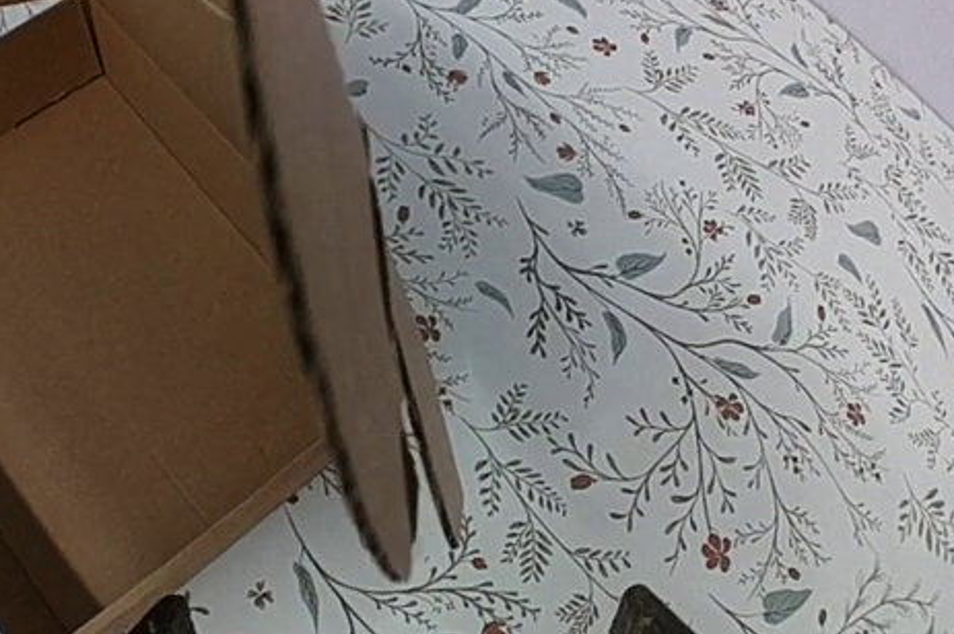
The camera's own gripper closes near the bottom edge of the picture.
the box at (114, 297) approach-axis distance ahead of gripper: 22 centimetres
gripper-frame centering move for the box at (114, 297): left by 13 centimetres, then down by 6 centimetres
